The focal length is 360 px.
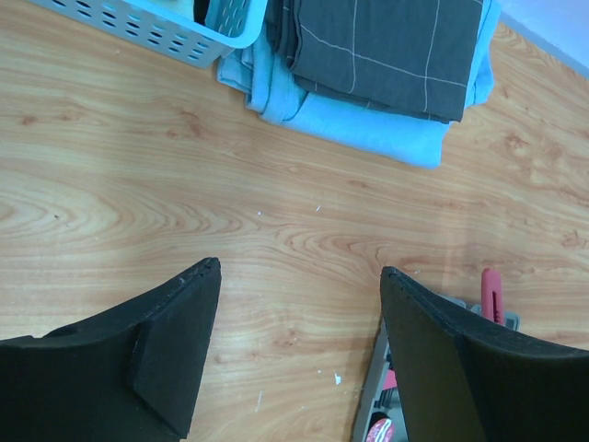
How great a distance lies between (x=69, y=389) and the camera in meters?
0.06

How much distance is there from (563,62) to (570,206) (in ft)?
0.78

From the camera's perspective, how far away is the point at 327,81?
0.30m

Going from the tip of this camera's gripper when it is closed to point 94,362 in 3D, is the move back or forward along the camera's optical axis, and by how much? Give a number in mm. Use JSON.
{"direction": "back", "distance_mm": 88}

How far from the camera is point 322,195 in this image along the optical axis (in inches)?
14.63

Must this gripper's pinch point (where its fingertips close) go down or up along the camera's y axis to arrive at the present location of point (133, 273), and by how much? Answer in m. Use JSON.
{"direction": "down", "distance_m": 0.022}

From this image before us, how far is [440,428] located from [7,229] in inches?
11.57

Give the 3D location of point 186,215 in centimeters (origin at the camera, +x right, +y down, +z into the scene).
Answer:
(-9.7, -0.7, 30.8)

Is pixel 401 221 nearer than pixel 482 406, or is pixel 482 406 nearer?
pixel 482 406

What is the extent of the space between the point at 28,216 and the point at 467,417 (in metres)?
0.30

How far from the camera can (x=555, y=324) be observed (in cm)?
61.9

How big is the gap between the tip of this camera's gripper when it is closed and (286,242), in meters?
0.21

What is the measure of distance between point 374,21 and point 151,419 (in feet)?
1.14

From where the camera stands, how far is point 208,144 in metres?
0.31

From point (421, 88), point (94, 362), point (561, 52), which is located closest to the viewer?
point (94, 362)

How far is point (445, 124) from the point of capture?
421 mm

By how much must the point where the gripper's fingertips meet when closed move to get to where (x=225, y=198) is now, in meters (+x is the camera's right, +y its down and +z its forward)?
(-0.067, -0.042, 0.173)

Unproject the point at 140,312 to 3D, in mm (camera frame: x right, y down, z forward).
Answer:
(-40, 22, 89)

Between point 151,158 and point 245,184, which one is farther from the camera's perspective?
point 245,184

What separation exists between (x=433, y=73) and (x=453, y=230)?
0.20 metres

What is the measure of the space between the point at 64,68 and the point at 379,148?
27.8cm

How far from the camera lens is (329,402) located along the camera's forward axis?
396 mm

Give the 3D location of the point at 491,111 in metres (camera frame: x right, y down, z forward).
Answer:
(0.266, -0.156, 0.493)

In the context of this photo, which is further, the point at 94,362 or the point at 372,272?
the point at 372,272

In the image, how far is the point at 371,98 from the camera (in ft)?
1.09

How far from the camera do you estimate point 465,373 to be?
0.228ft

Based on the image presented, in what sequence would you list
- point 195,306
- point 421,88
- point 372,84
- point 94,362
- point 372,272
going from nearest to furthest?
point 94,362
point 195,306
point 372,84
point 421,88
point 372,272
